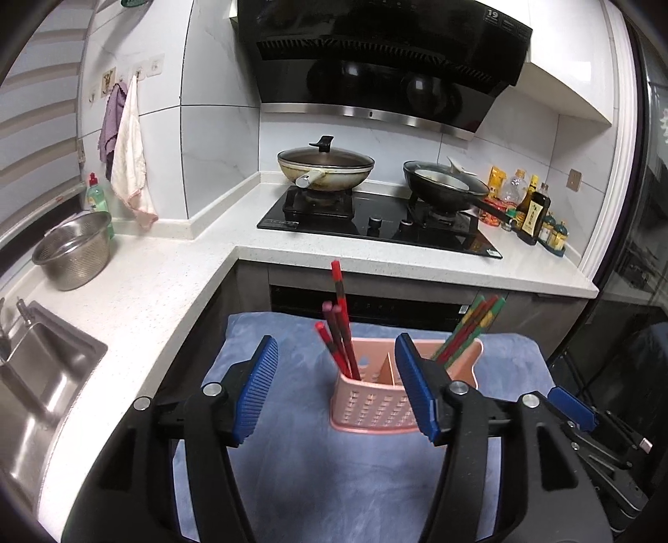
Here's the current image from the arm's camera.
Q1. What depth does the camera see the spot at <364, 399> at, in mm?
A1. Around 261 mm.

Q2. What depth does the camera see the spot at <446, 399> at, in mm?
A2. Around 71 mm.

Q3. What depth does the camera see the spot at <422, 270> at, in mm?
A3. Around 617 mm.

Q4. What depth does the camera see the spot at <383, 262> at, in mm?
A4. Around 613 mm.

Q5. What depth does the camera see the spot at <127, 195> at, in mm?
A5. Around 461 mm.

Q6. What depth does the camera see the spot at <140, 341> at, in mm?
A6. Around 326 mm.

